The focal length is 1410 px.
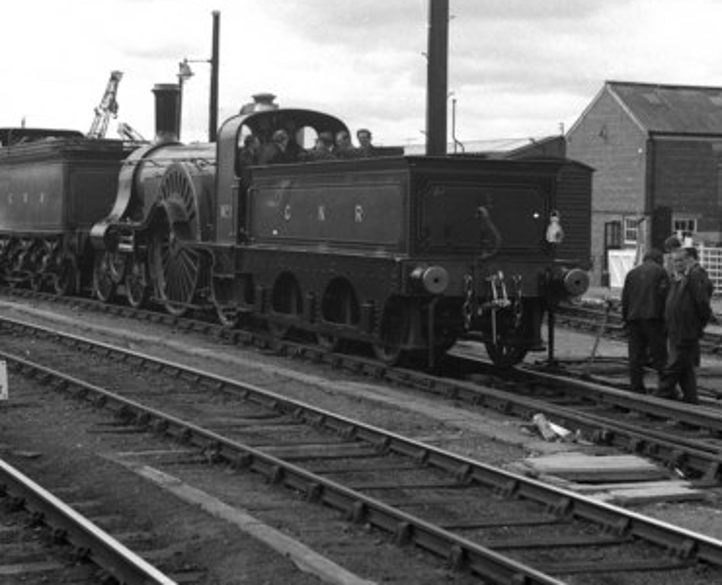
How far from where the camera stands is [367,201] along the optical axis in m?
14.7

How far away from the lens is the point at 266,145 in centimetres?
1790

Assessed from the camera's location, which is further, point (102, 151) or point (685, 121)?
point (685, 121)

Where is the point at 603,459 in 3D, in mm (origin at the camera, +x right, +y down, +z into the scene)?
(1683, 1157, 9914)

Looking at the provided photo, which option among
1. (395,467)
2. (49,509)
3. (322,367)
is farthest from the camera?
(322,367)

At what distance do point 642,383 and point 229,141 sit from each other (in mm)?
6654

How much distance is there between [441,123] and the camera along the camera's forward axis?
61.8ft

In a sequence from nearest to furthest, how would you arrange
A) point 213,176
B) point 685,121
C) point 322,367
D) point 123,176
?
point 322,367, point 213,176, point 123,176, point 685,121

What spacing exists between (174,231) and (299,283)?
167 inches

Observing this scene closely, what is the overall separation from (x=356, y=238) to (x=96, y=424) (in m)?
4.28

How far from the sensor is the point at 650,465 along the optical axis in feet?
32.2

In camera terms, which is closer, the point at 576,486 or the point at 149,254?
the point at 576,486

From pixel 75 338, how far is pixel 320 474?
8256 mm

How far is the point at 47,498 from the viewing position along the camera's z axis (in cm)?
809

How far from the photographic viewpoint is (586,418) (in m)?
11.4

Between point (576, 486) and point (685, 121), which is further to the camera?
point (685, 121)

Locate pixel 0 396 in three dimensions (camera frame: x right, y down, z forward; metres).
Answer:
(-3.21, 0.93, 12.47)

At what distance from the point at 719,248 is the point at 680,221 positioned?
6394 mm

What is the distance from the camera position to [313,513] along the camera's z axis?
845cm

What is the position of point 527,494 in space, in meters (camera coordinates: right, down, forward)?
(1.03, 1.25, 8.82)

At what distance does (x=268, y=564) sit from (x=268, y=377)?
7423 millimetres

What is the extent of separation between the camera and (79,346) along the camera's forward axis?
55.2 feet

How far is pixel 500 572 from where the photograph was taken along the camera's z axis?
6956 millimetres
